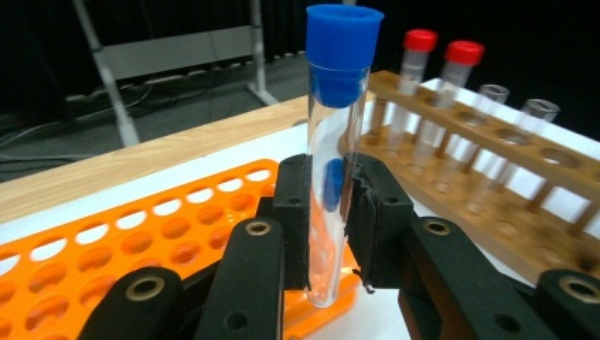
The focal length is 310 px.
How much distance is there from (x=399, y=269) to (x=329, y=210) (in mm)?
24

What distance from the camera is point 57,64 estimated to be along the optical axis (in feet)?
5.30

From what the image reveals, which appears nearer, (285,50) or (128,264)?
(128,264)

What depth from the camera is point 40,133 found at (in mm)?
1500

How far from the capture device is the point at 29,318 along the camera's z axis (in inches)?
5.80

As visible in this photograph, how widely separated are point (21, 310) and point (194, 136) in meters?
0.27

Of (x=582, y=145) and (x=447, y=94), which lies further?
(x=582, y=145)

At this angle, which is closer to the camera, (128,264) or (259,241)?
(259,241)

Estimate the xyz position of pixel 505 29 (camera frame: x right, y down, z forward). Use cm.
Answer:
(54.9, -37.8, 81.3)

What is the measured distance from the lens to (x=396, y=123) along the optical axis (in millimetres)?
286

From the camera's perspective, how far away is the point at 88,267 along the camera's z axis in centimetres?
17.1

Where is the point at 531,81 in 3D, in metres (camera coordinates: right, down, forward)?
(0.598, -0.231, 0.787)

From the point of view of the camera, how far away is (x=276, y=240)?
0.07 meters

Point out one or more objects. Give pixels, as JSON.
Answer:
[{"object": "clear blue-capped tube", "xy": [336, 157]}]

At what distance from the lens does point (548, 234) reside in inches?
9.21

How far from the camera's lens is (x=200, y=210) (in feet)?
0.67

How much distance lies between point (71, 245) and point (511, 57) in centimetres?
100.6

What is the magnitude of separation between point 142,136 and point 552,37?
1575mm
